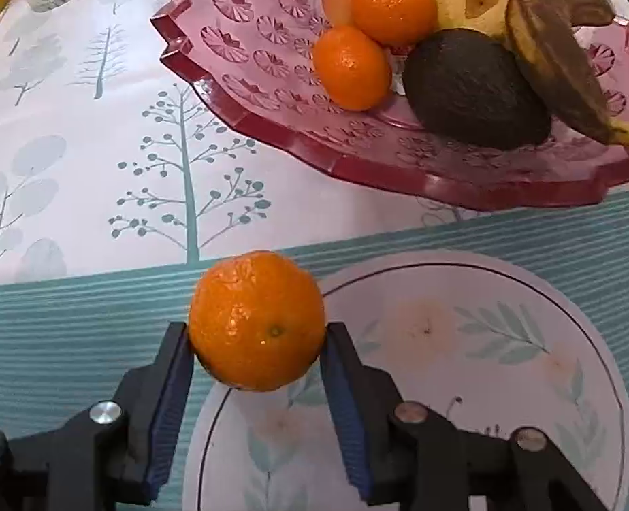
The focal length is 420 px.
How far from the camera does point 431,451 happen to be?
0.235ft

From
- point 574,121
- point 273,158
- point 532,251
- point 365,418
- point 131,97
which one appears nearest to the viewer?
point 365,418

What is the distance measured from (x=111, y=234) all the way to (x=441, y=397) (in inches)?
6.87

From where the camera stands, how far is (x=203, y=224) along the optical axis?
0.196 metres

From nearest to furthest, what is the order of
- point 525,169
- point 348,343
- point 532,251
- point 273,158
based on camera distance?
point 348,343 → point 525,169 → point 532,251 → point 273,158

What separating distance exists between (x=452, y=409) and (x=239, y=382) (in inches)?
3.78

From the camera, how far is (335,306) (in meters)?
0.178

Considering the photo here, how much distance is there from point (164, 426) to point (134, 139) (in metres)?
0.190

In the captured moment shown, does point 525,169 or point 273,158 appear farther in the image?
point 273,158

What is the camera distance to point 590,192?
116 millimetres

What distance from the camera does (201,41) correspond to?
173 mm

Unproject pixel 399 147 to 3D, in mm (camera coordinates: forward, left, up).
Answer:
(189, -41, 50)

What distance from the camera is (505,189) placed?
0.120 m

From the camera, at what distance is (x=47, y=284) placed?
183 mm

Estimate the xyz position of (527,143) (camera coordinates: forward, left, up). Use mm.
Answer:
(164, -96, 47)

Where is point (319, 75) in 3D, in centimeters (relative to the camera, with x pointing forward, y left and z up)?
(19.5, -0.4, 9.0)

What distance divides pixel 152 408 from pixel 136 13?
33.2cm

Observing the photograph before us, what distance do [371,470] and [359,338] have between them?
0.331 ft

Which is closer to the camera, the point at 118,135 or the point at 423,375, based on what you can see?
the point at 423,375

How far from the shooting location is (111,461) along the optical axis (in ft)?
0.220

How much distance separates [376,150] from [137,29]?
0.234 meters

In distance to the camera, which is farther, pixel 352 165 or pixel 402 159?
pixel 402 159

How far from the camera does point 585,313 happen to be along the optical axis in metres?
0.172
